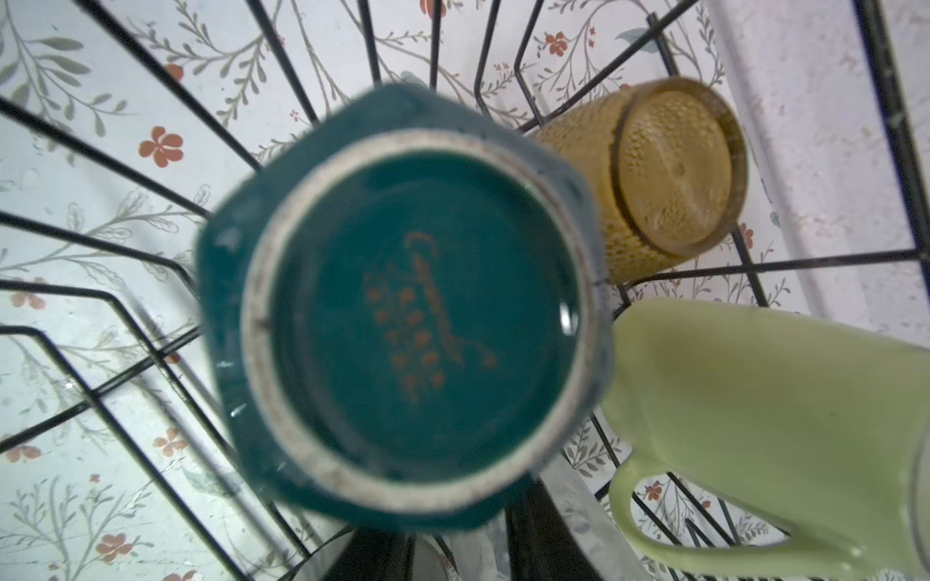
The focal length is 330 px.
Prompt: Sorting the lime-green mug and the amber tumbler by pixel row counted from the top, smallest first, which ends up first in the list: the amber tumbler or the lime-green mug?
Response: the amber tumbler

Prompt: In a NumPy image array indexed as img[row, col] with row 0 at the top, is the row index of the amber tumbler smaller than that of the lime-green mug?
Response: yes

